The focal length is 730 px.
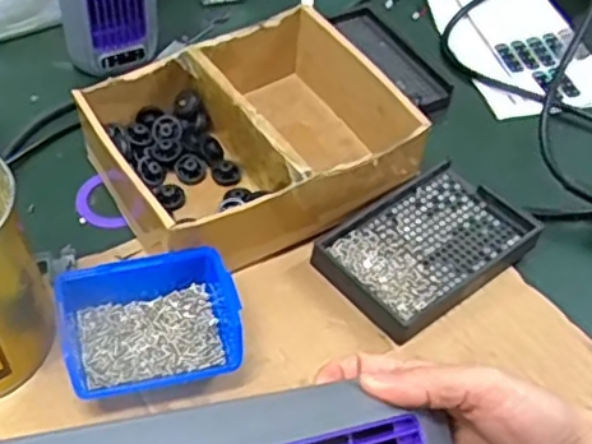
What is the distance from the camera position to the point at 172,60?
56.8 cm

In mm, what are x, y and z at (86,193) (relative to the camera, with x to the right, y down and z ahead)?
(-166, -23, 564)

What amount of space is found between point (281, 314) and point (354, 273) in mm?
56

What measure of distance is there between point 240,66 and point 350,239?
0.181 meters

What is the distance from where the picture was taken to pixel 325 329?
0.503 meters

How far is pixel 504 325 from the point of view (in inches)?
20.29

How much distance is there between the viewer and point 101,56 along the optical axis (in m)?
0.644

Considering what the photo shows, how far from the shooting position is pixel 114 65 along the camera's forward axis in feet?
2.157

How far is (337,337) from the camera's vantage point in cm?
49.8

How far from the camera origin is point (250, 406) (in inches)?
12.11

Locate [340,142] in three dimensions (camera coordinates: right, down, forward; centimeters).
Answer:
(3.2, -6.2, 61.0)

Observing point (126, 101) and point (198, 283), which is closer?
point (198, 283)

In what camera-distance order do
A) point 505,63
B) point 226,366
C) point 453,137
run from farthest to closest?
point 505,63 → point 453,137 → point 226,366

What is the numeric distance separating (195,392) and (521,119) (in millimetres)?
369

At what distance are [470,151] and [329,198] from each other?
165 mm

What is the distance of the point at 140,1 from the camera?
630mm

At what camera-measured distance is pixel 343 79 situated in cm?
60.1

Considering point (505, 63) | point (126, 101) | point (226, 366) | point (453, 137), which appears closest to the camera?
point (226, 366)

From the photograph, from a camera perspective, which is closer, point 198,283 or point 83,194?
point 198,283

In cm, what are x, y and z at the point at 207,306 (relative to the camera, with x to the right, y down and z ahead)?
(-6.0, 5.6, 48.1)

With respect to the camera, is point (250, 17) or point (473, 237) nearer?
point (473, 237)

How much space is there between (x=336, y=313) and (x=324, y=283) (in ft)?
0.081

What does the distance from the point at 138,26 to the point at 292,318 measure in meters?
0.306
